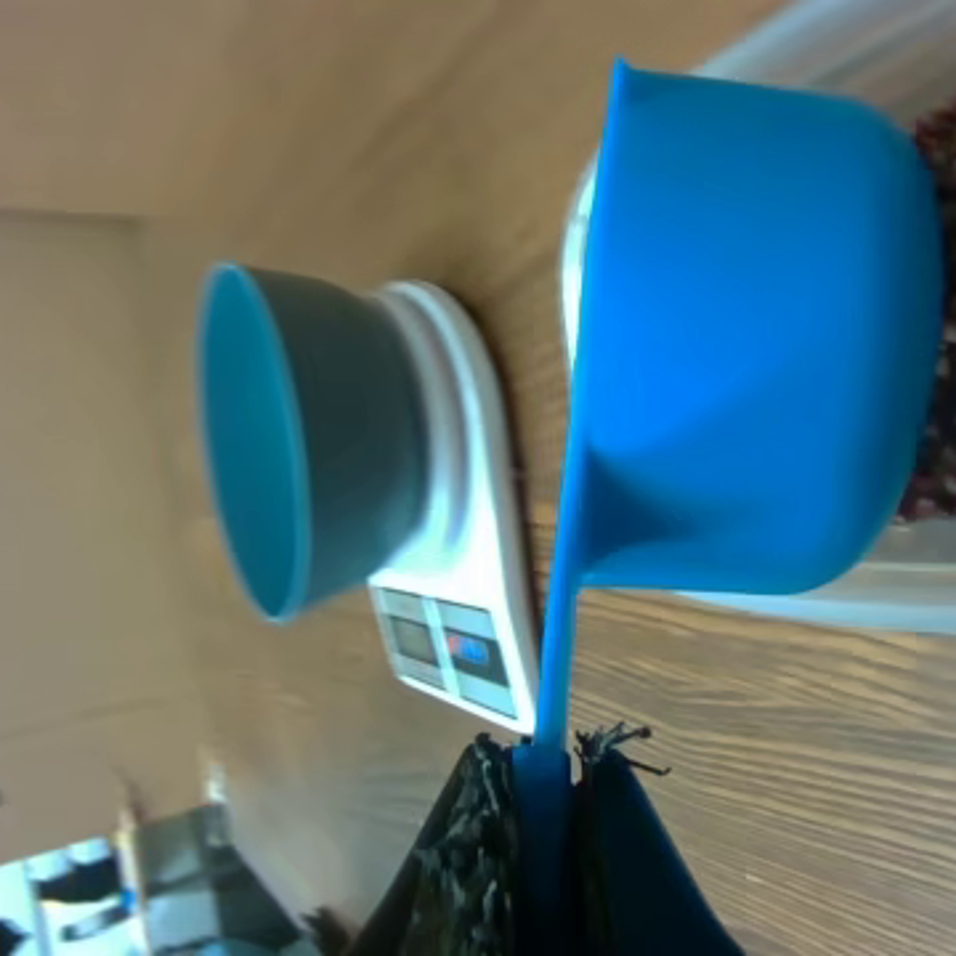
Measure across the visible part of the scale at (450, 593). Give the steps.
Real size ≈ 21.0 cm
Opposite edges: (452, 298), (452, 702)
Size in pixels = 702 - 298 = 404 px
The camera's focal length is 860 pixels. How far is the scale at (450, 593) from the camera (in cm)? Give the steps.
Depth = focal length * real size / size in pixels = 860 * 21.0 / 404 = 44.7 cm
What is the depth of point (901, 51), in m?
0.160
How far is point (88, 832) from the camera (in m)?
1.060
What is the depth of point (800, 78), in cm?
17.3
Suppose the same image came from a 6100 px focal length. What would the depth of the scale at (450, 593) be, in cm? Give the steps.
Depth = focal length * real size / size in pixels = 6100 * 21.0 / 404 = 317.1 cm
